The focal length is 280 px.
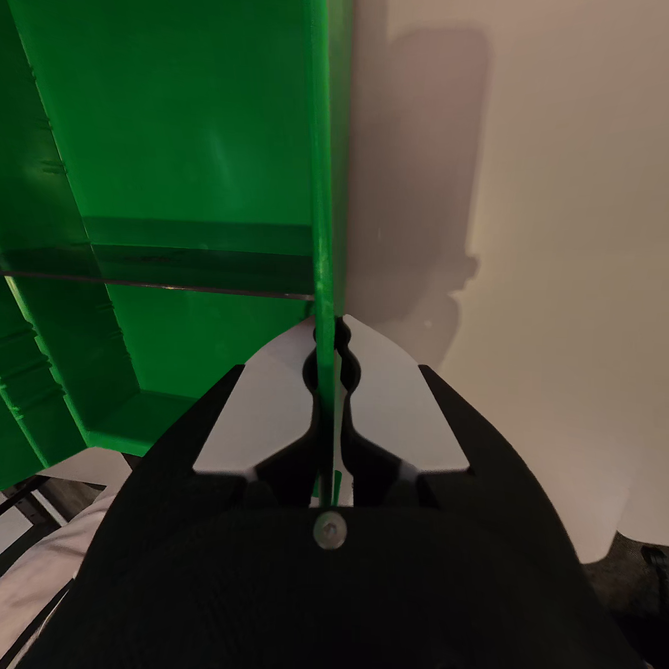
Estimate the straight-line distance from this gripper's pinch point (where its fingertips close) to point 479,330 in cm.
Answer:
9.8

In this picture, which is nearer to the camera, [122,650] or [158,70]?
[122,650]

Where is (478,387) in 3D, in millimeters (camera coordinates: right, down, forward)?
(99, 37, 194)

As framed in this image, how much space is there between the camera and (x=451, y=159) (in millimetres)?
141

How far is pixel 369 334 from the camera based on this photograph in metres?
0.112

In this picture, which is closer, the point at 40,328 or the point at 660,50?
the point at 660,50

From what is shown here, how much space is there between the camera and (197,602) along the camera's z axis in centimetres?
4.2

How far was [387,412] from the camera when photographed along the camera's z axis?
3.07 inches

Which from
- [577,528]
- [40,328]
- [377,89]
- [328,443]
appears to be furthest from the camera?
[577,528]

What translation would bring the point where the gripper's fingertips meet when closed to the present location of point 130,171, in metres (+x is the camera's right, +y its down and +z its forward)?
(-0.117, -0.087, 0.017)

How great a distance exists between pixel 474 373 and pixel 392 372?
0.406 ft

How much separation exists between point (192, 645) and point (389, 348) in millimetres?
85

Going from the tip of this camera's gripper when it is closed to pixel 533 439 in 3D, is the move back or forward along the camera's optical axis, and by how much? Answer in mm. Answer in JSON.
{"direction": "forward", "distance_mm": 57}

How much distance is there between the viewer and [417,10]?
121 mm

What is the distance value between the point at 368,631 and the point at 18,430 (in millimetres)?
239

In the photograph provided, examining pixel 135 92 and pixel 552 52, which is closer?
pixel 552 52

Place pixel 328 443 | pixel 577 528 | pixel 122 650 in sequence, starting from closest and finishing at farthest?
1. pixel 122 650
2. pixel 328 443
3. pixel 577 528

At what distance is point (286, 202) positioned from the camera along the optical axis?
0.151m

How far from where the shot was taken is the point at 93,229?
181mm

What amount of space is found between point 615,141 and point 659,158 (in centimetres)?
2.0

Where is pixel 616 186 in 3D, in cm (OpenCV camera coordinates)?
(13.1, -6.9, 13.1)

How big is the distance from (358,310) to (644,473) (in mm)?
247

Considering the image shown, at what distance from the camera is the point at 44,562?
1.303 feet

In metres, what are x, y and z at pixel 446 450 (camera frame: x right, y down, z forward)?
(0.027, 0.028, 0.068)

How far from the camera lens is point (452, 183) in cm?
14.6

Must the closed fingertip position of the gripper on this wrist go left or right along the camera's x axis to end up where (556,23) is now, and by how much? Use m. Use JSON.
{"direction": "right", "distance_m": 0.091}

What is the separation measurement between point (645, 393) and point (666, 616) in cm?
173.6
